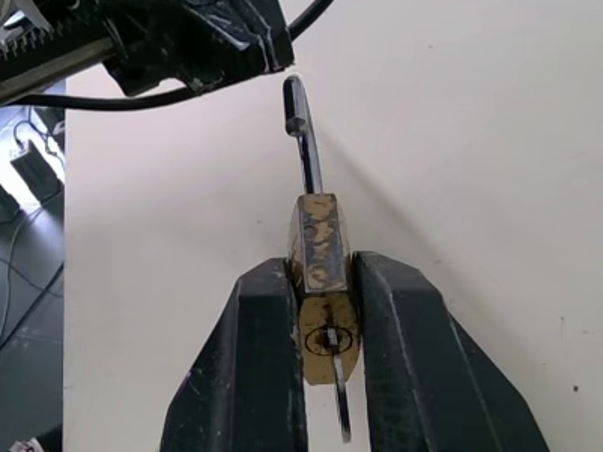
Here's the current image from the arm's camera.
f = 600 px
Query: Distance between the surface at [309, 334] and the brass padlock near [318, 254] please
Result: 0.5 in
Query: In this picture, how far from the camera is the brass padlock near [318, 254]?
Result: 3.9 in
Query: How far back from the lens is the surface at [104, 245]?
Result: 13.4 in
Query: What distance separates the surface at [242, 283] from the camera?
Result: 3.4 in
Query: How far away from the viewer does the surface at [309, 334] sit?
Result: 3.7 in
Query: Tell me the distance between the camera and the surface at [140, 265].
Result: 12.5 in
